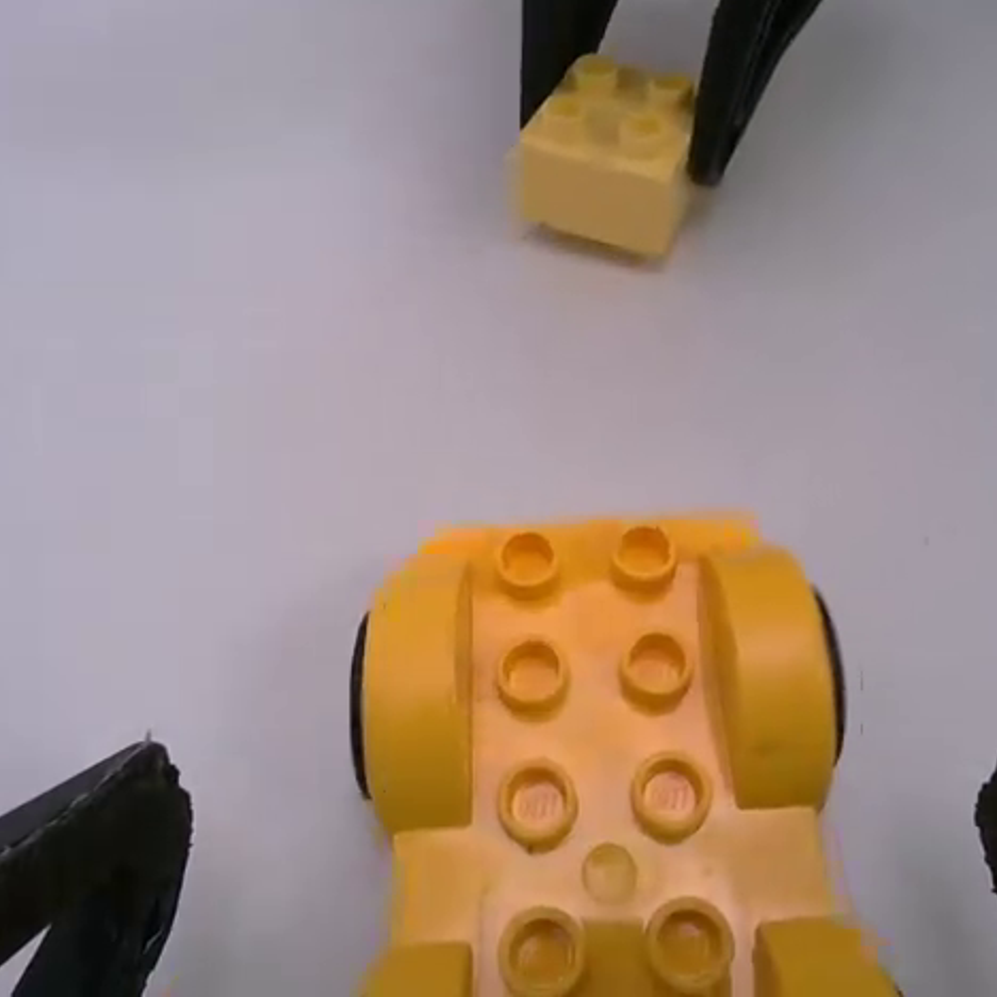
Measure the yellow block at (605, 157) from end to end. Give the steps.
Physical size ~ 3.7 cm
Endpoints: (586, 236), (628, 69)
Apparent size = sqrt((628 - 586)**2 + (236 - 69)**2) = 172 px
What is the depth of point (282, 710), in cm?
12.8
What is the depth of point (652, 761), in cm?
9.9
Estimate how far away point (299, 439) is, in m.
0.155
